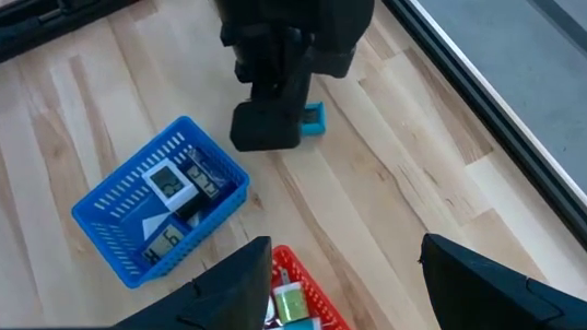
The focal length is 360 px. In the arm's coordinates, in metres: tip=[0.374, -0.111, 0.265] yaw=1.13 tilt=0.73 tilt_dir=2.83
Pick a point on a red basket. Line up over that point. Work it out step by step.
Red basket: pixel (323, 327)
Spot straight below the gripper: (361, 310)
Gap right in the picture ≈ -0.037 m
Gap up in the picture ≈ -0.017 m
Picture right, in the arm's axes = (cos(yaw), sin(yaw)) = (cos(1.13), sin(1.13)) = (0.427, 0.904)
Picture up, in the arm's axes = (-sin(yaw), cos(yaw)) = (-0.904, 0.427)
Move = gap right * picture right + gap up * picture up = -0.037 * (0.427, 0.904) + (-0.017) * (-0.904, 0.427) = (0.000, -0.041) m
Goal = tip + move = (0.374, -0.111) + (0.000, -0.041) = (0.374, -0.152) m
Distance to move = sqrt(0.000^2 + (-0.041)^2) = 0.041 m
Lined up to begin with (within 0.02 m)? 0.041 >= 0.02, so no
